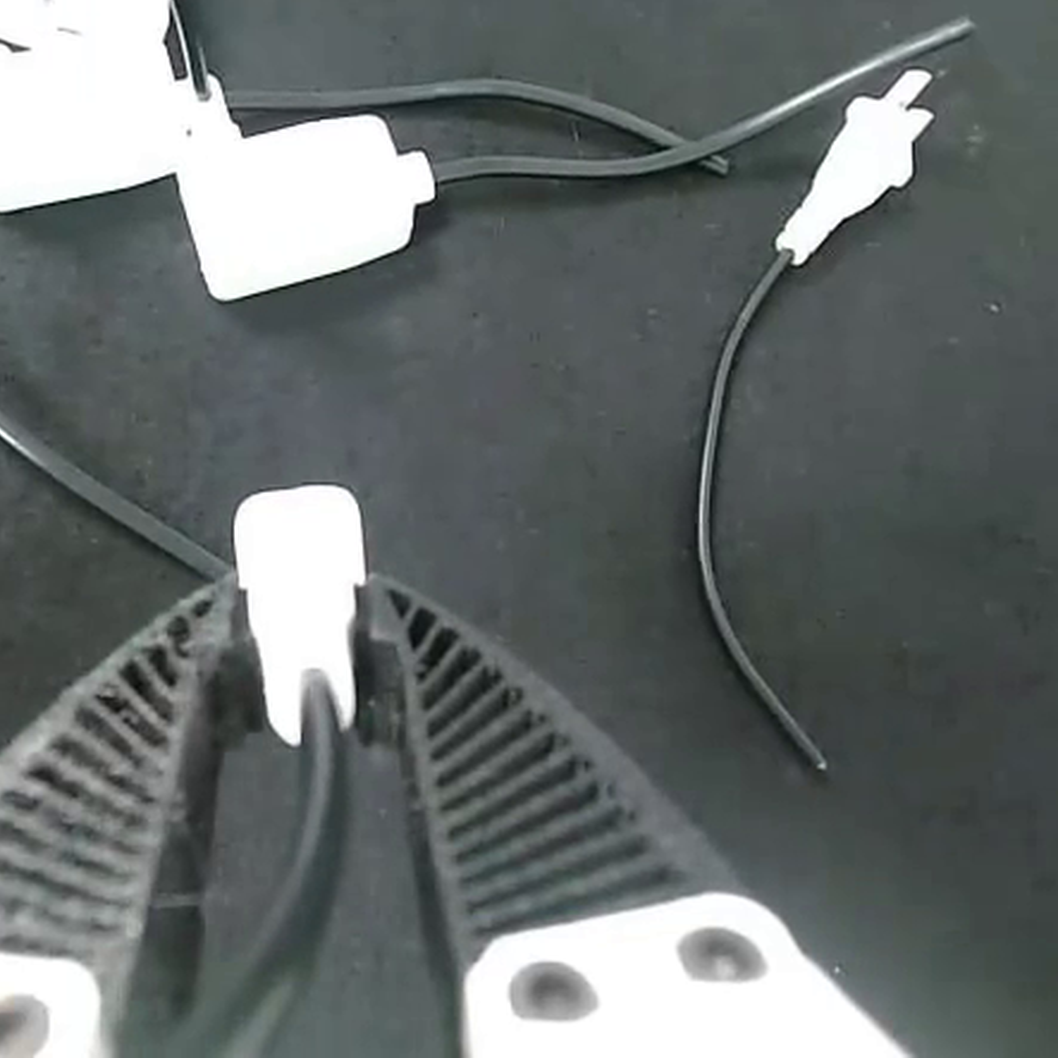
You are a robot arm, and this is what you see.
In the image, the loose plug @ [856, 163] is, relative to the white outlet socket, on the right.
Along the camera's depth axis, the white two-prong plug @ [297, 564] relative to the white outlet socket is closer.
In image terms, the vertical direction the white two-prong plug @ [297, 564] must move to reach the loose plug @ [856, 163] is up.
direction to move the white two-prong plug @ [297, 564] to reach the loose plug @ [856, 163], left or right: right
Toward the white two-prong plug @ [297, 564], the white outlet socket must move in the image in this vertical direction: down.
